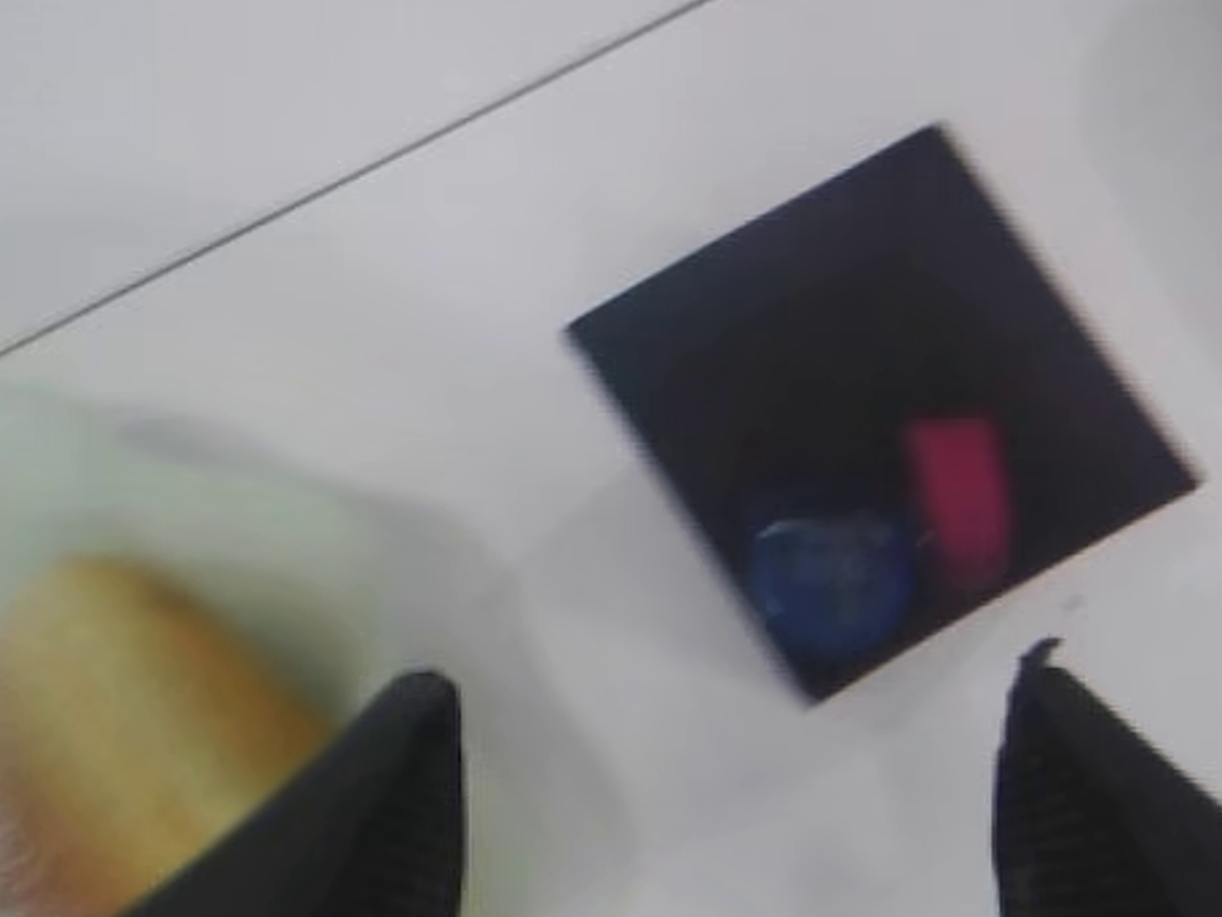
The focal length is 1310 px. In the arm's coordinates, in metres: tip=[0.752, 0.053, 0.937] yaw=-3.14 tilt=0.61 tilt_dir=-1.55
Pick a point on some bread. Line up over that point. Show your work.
Bread: at (132, 727)
Where the gripper would land: (721, 751)
Error right in the picture ~ -0.109 m
Error up in the picture ~ 0.003 m
Picture right, in the arm's axes = (cos(yaw), sin(yaw)) = (cos(-3.14), sin(-3.14)) = (-1.000, -0.002)
Picture up, in the arm's axes = (-sin(yaw), cos(yaw)) = (0.002, -1.000)
Move = error right * picture right + error up * picture up = -0.109 * (-1.000, -0.002) + 0.003 * (0.002, -1.000) = (0.109, -0.003) m
Target = tip + move = (0.752, 0.053) + (0.109, -0.003) = (0.861, 0.050) m
Distance to move = sqrt(0.109**2 + (-0.003)**2) = 0.109 m
Lined up before the move (within 0.02 m)? 0.109 >= 0.02, so no
